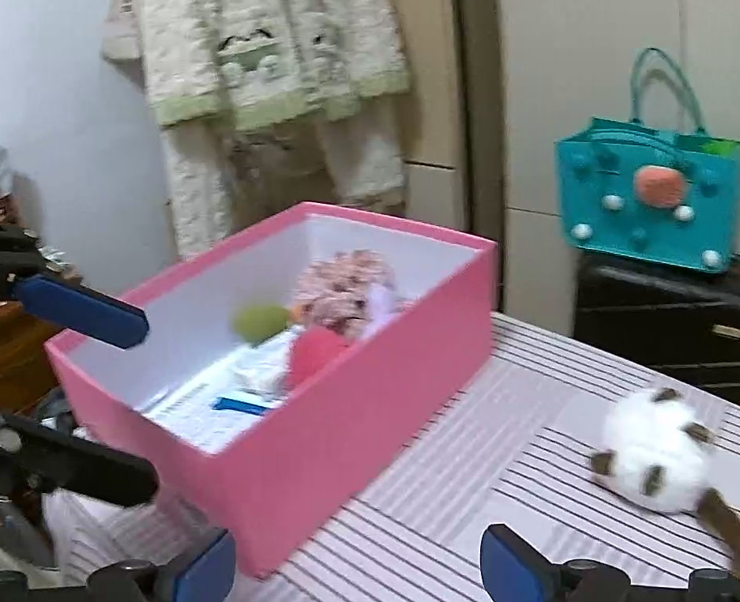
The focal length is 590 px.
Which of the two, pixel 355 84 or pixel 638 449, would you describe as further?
pixel 355 84

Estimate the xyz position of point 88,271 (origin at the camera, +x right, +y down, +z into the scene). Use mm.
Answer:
(-771, -105, 1501)

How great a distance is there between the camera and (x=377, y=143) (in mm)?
1333

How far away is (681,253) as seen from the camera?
2.766 ft

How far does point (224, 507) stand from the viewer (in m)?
0.277

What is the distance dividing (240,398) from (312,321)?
3.20 inches

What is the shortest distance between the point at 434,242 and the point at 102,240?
1308 millimetres

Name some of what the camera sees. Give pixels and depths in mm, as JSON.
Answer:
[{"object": "pink box", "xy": [365, 412], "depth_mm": 350}, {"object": "robe", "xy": [270, 17], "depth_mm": 985}]

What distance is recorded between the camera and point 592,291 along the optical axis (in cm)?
92.5

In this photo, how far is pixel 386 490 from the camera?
14.66 inches

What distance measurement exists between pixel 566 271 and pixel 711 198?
0.423 meters

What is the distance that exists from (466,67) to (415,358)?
0.671 m

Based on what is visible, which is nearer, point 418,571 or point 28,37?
point 418,571

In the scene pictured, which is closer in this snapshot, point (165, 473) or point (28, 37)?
point (165, 473)

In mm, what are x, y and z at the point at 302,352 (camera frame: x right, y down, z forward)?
(-48, 37, 421)

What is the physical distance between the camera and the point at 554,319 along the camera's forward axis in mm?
1238

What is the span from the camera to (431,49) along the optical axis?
1220mm

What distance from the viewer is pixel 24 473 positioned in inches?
5.05
